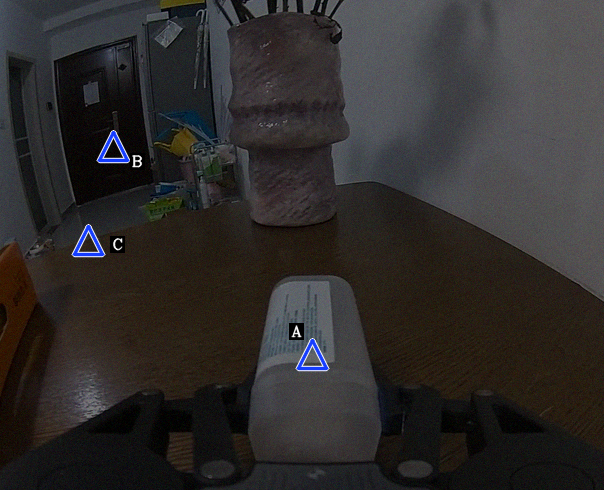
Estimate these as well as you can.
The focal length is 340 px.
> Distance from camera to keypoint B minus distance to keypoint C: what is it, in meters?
3.42 m
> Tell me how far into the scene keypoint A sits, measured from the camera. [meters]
0.10 m
